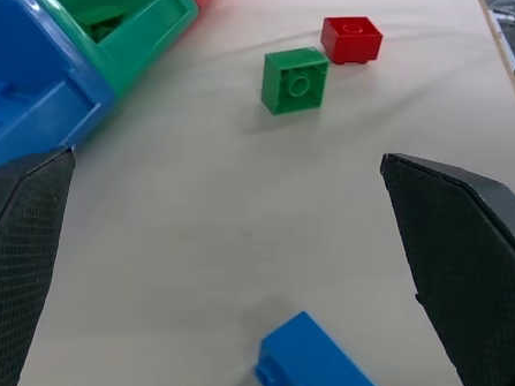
Question: Suppose someone stood far beyond both objects, looking straight back toward the camera. Which would be farther from them, the small green block at pixel x=295, y=74 or the blue block at pixel x=303, y=368?
Answer: the blue block

Question: To centre the red block at pixel x=351, y=39 in the shot, which way should the camera pan, left or right?
Answer: right

Question: With depth measured from the camera, does `depth(the blue block at pixel x=303, y=368) < depth(the small green block at pixel x=295, y=74)` hold?
Answer: yes

